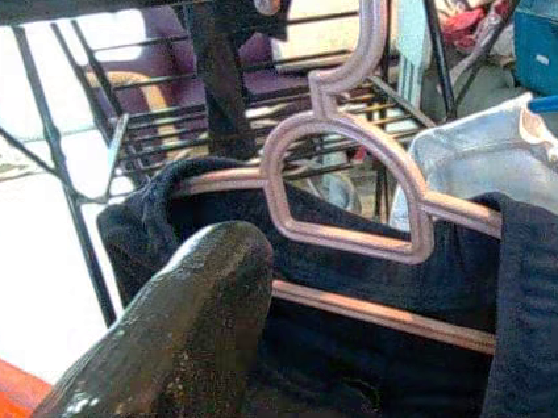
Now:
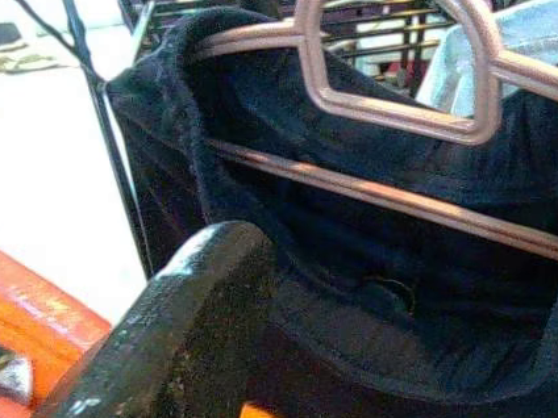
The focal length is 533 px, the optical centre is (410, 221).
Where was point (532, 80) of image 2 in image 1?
[453, 214]
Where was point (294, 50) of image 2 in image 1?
[260, 190]
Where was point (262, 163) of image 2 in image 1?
hidden
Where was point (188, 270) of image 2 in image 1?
on the gripper
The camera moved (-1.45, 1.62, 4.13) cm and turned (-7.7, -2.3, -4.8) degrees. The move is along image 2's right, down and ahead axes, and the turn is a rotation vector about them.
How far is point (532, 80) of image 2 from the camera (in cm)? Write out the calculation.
In image 1: (453, 214)
Lens distortion: small
Without the rotation = (453, 214) rotated by (7.7, 2.3, 4.8) degrees = (479, 146)
Shift in y = 146 - 80 = 66 px
Pixels from centre = 146 - 221 = -75 px
Depth = (focal length × move down - pixels from centre × move ahead) / shift = (533 × 1.62 - (-75) × 4.13) / 66 = (863.46 - (-309.75)) / 66 = 1173.21 / 66 = 17.8 cm
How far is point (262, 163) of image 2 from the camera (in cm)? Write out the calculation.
In image 1: hidden, so can't triangulate
Estimated depth ≈ 24.2 cm
